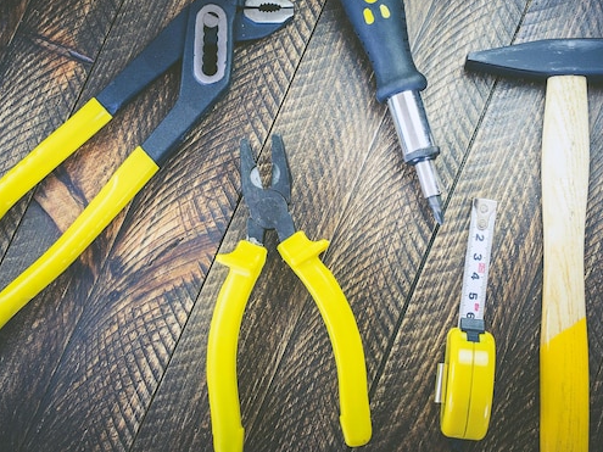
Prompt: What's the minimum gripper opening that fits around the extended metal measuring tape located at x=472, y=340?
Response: approx. 2.3 centimetres

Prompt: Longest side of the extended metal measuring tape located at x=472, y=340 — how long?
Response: approx. 12.1 centimetres

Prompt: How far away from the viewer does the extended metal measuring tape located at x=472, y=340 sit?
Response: approx. 43.0 centimetres

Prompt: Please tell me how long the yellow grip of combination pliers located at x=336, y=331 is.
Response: approx. 10.8 centimetres

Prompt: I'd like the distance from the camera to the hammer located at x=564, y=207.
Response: approx. 44.2 centimetres

